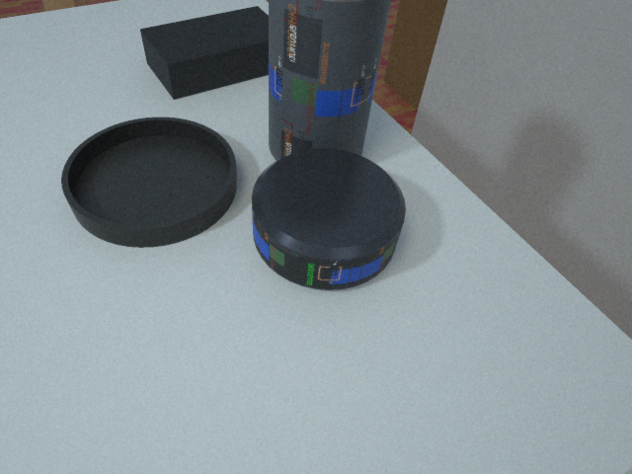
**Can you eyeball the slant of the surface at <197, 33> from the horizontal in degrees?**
about 0 deg

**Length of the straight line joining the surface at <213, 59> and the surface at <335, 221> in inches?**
about 7.4 inches

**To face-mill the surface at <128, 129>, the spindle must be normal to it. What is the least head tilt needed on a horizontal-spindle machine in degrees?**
about 3 deg

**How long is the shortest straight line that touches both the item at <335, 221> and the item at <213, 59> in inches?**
about 5.0 inches

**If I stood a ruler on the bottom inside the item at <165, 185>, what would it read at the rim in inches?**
about 0.5 inches

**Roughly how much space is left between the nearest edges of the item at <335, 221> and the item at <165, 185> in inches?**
about 0.7 inches

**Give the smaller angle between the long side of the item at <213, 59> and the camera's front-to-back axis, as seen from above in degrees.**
about 53 deg

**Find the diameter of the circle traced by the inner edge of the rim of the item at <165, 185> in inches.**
about 3.7 inches

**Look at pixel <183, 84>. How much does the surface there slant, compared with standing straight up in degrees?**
about 0 deg

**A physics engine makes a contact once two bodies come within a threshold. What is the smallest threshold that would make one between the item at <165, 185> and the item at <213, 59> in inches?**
about 1.7 inches

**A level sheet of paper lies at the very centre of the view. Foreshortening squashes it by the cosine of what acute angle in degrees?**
about 41 deg

